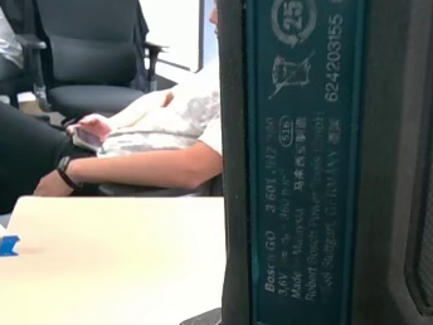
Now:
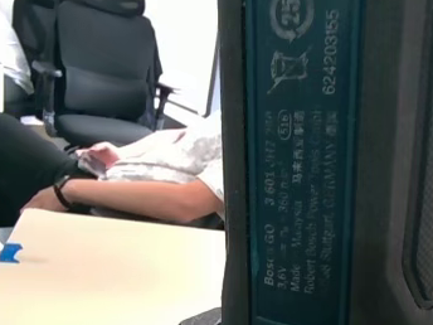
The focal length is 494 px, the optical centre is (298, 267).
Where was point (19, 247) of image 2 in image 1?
[16, 239]
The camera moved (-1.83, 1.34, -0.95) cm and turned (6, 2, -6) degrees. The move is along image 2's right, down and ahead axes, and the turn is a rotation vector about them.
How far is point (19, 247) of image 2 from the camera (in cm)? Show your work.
In image 1: (16, 239)
Lens distortion: too large to triangulate
Estimated depth ≈ 52.0 cm
